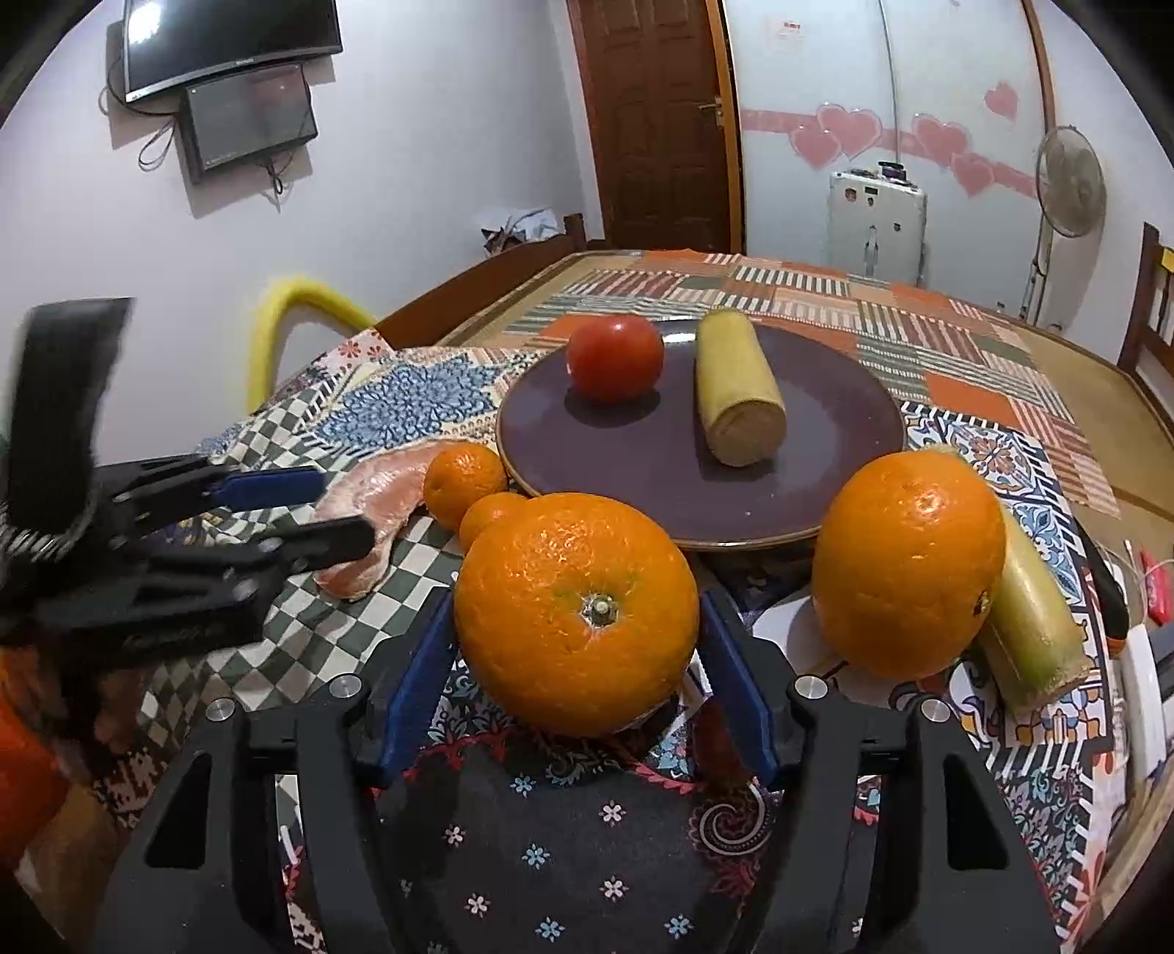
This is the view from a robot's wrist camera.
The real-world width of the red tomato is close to 1.9 inches.
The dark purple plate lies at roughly 7.0 inches from the camera.
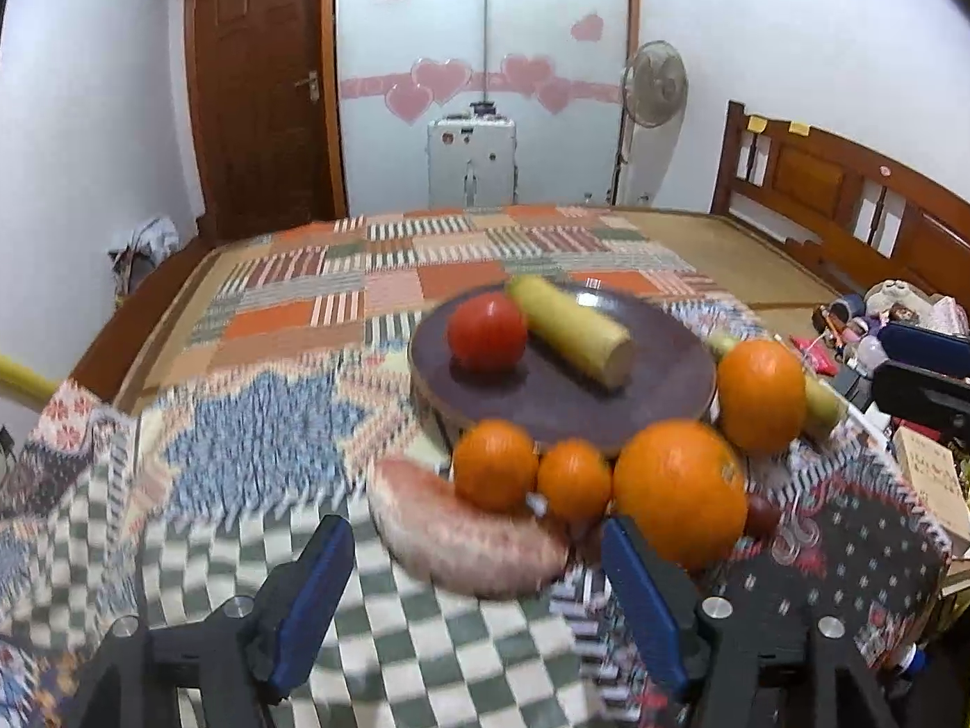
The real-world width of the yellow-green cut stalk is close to 1.4 inches.
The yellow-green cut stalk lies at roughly 10.0 inches from the camera.
